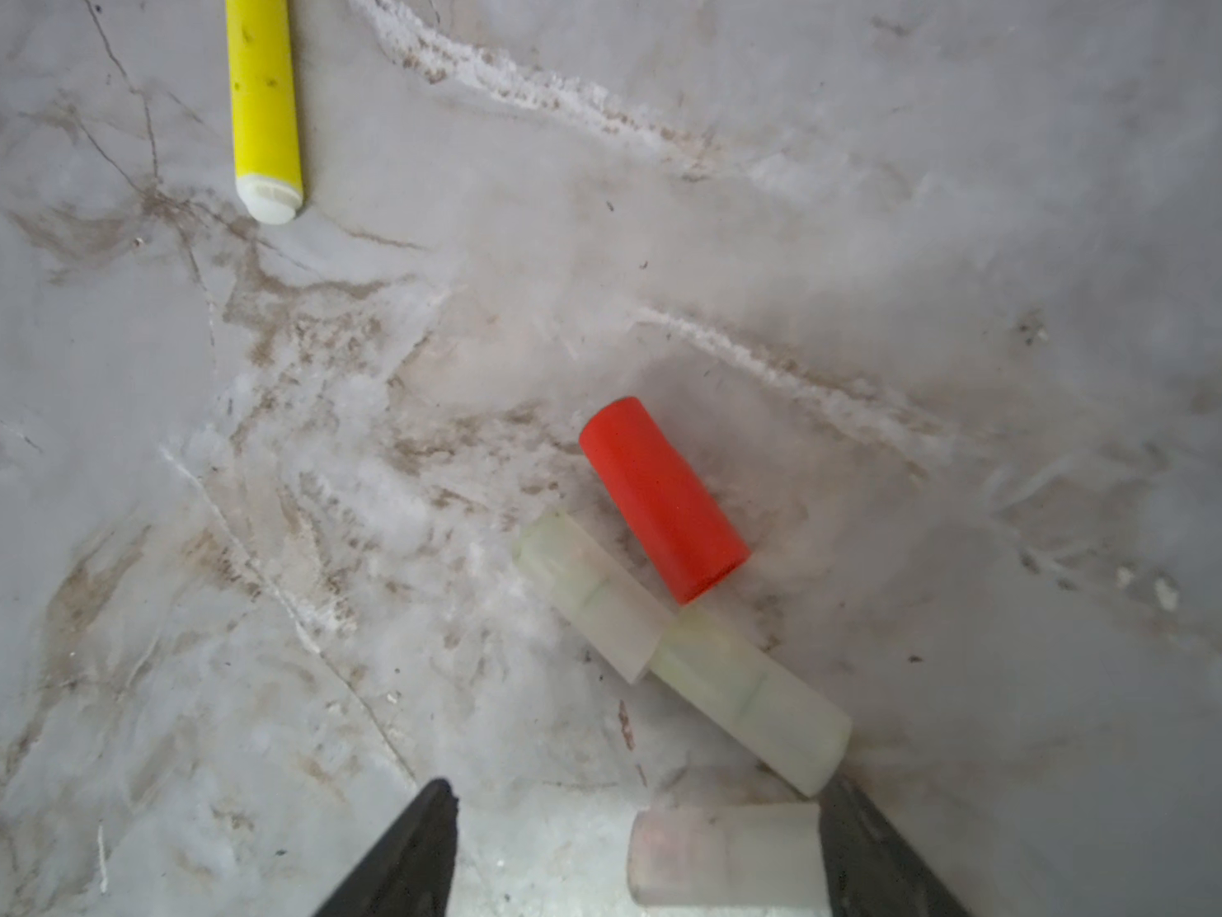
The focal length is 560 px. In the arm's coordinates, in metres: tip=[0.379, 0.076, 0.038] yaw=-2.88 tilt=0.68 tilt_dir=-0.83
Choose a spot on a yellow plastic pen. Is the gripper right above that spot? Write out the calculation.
Yellow plastic pen: pixel (274, 142)
Going straight down, the gripper lands at: (668, 763)
Gap right in the picture ≈ -0.105 m
Gap up in the picture ≈ 0.145 m
Picture right, in the arm's axes = (cos(yaw), sin(yaw)) = (cos(-2.88), sin(-2.88)) = (-0.966, -0.259)
Picture up, in the arm's axes = (-sin(yaw), cos(yaw)) = (0.259, -0.966)
Move = gap right · picture right + gap up · picture up = -0.105 · (-0.966, -0.259) + 0.145 · (0.259, -0.966) = (0.139, -0.113) m
Goal = tip + move = (0.379, 0.076) + (0.139, -0.113) = (0.518, -0.037) m
Distance to move = √(0.139² + (-0.113)²) = 0.179 m
Lined up (within 0.02 m)? 0.179 ≥ 0.02, so no
